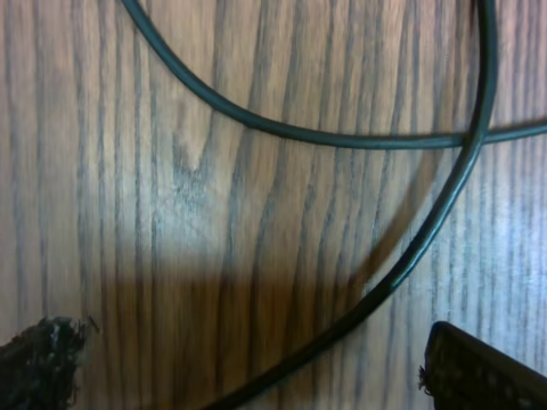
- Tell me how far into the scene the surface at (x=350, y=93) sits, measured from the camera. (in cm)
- 11.4 centimetres
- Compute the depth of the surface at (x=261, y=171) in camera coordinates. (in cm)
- 11.4 centimetres
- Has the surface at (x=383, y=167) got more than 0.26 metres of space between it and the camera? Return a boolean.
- false
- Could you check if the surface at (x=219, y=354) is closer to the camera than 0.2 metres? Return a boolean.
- true
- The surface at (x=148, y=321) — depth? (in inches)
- 4.5 inches
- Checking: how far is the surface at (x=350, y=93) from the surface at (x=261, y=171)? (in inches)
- 1.4 inches
